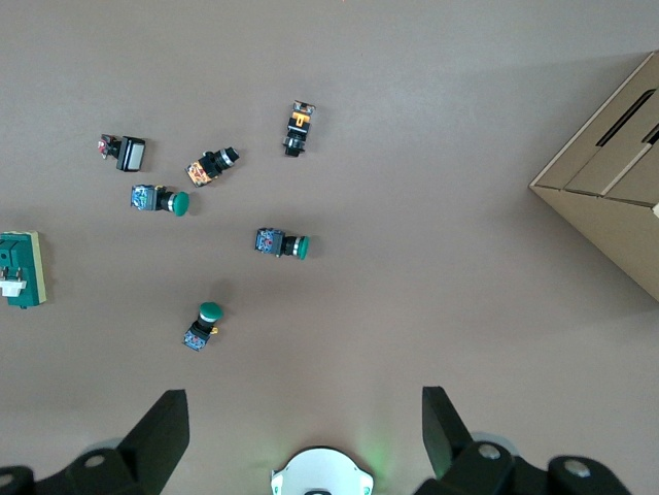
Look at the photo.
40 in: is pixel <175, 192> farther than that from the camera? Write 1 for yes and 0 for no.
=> 0
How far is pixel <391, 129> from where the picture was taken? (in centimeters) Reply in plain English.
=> The distance from the camera to pixel <391, 129> is 59.1 cm.
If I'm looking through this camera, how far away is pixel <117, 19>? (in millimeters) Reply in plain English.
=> Pixel <117, 19> appears at a camera distance of 565 mm.
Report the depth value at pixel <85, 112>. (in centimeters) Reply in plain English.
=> The estimated depth of pixel <85, 112> from the camera is 59.6 cm.
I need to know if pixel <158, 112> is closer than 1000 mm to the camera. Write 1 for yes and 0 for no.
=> 1
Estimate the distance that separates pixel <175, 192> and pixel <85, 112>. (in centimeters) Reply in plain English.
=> The 3D distance between pixel <175, 192> and pixel <85, 112> comes to 17.4 cm.
